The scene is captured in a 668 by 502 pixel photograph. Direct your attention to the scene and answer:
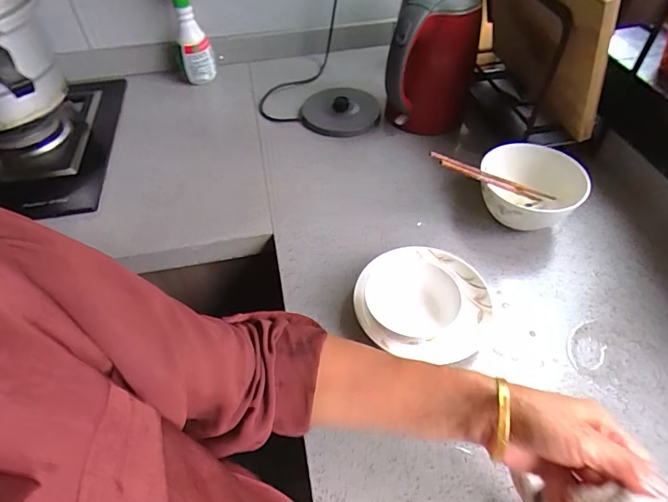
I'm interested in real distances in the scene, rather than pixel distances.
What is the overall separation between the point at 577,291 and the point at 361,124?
505 millimetres

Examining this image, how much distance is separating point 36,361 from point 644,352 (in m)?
0.64

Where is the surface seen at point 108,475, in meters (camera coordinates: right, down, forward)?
(-0.095, 0.095, 0.183)

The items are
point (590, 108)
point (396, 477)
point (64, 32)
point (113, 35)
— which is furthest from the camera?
point (113, 35)

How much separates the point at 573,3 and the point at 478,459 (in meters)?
0.58

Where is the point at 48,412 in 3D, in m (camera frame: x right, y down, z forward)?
(-0.114, 0.064, 0.172)

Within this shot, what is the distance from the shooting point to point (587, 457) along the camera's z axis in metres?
0.28

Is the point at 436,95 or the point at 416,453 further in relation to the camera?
the point at 436,95

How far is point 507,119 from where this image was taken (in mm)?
945

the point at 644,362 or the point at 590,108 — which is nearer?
the point at 644,362

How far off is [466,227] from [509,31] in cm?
45.3

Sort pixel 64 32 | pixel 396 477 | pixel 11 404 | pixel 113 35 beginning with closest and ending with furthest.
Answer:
pixel 11 404, pixel 396 477, pixel 64 32, pixel 113 35

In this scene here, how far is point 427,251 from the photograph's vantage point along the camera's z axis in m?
0.61

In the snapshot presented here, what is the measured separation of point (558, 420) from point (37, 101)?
0.87 meters

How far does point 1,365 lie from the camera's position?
0.550 ft

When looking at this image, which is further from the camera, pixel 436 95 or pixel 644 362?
pixel 436 95

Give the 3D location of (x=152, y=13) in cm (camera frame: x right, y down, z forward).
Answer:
(-39.9, -52.3, 95.3)

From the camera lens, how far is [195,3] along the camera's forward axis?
3.424 feet

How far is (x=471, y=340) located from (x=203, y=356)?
1.260 feet

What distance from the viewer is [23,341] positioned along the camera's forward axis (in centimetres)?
17.5

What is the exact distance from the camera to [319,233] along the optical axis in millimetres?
681

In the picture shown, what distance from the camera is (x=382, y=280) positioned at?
55.2 centimetres

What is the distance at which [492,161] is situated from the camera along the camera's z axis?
0.68 metres
